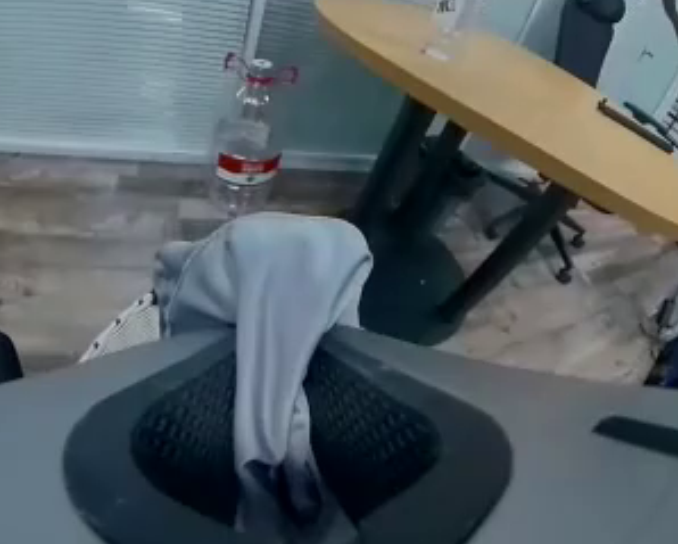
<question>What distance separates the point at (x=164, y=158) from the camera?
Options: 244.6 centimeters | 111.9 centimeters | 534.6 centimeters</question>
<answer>111.9 centimeters</answer>
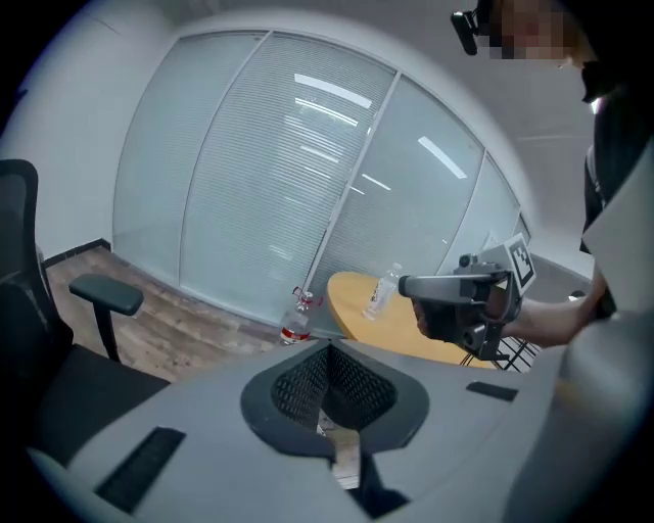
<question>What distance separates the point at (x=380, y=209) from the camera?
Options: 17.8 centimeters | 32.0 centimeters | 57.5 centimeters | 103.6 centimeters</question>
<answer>103.6 centimeters</answer>
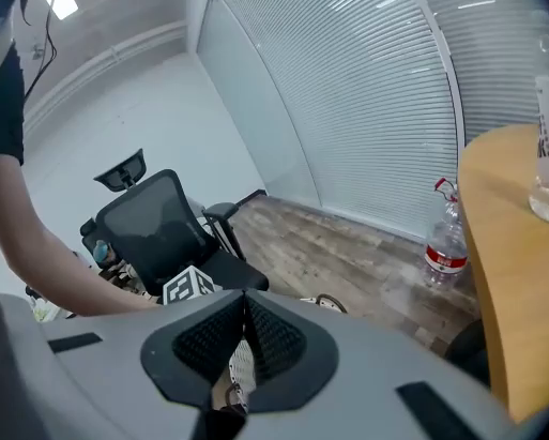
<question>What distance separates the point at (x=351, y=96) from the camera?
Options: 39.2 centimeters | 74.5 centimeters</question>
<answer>74.5 centimeters</answer>
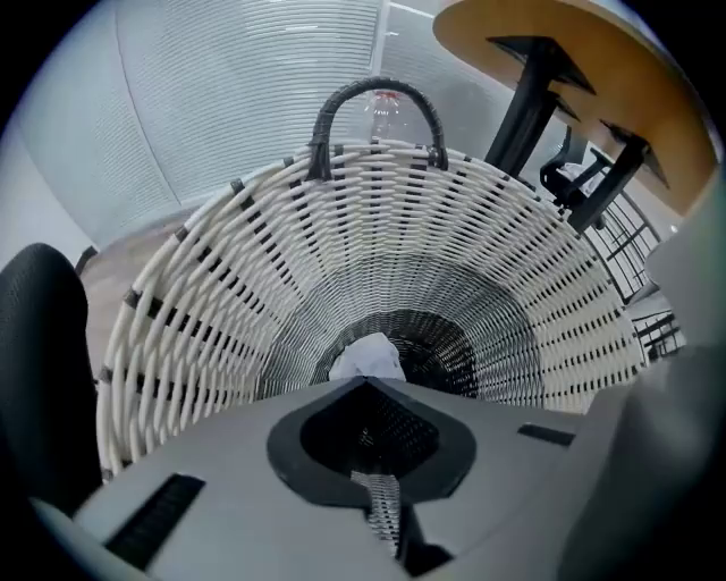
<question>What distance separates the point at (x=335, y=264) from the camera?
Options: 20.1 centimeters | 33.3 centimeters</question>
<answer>20.1 centimeters</answer>
